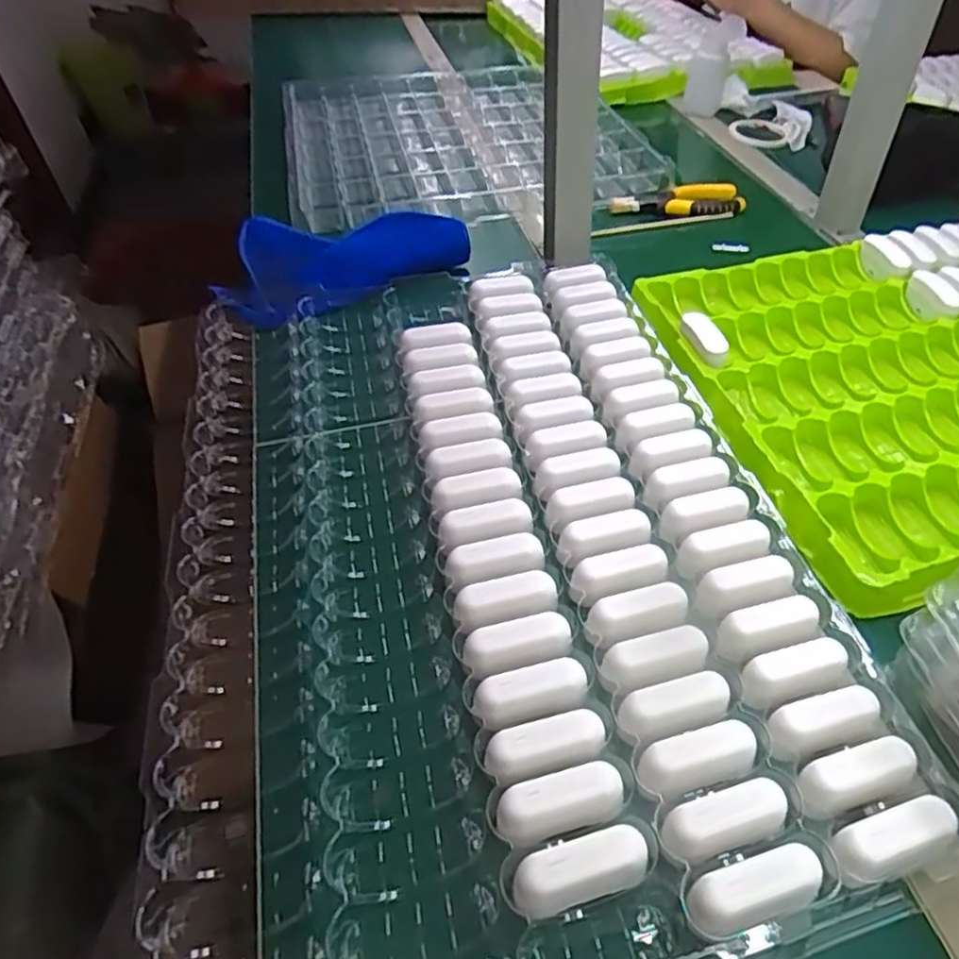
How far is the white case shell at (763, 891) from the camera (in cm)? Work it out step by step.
Opposite edges: (687, 916), (822, 865)
Actual span ≈ 6.7 cm
Apparent span = √((822 − 687)² + (916 − 865)²) = 144 px
Focal length ≈ 660 px
Depth = focal length × actual span / apparent span = 660 × 6.7 / 144 = 30.7 cm
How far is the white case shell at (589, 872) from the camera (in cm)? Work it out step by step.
Opposite edges: (512, 897), (648, 847)
Actual span ≈ 6.8 cm
Apparent span = √((648 − 512)² + (897 − 847)²) = 145 px
Depth = focal length × actual span / apparent span = 660 × 6.8 / 145 = 31.0 cm
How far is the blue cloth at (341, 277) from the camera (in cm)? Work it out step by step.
Opposite edges: (242, 262), (471, 255)
Actual span ≈ 23.4 cm
Apparent span = √((471 − 242)² + (262 − 255)²) = 229 px
Depth = focal length × actual span / apparent span = 660 × 23.4 / 229 = 67.4 cm
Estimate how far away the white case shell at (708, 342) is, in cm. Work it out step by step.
Opposite edges: (684, 312), (725, 363)
Actual span ≈ 5.7 cm
Apparent span = √((725 − 684)² + (363 − 312)²) = 65 px
Depth = focal length × actual span / apparent span = 660 × 5.7 / 65 = 57.9 cm
